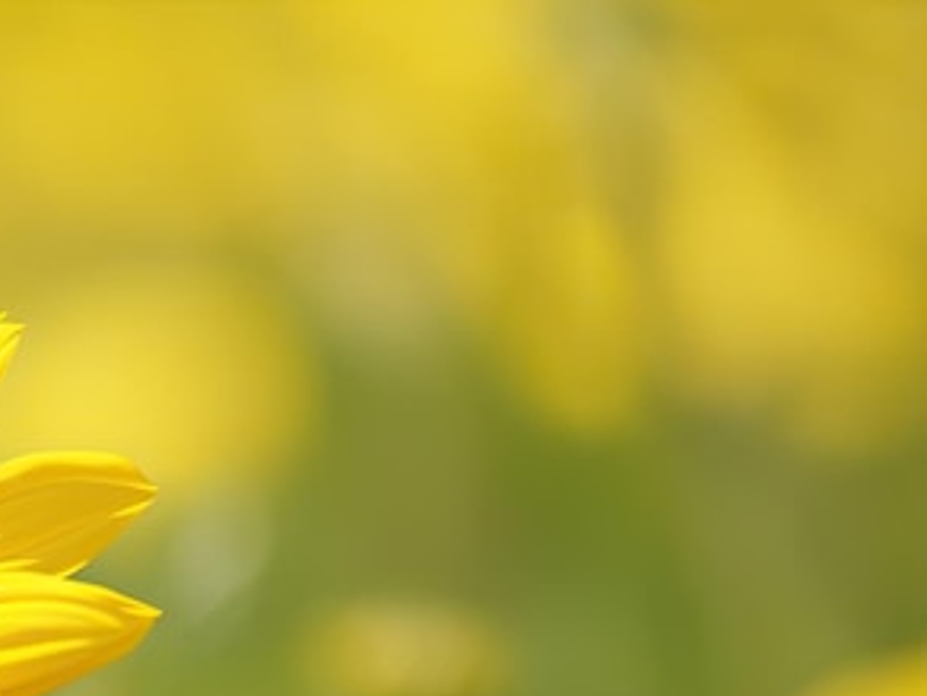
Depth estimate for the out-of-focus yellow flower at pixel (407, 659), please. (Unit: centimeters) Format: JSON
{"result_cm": 60}
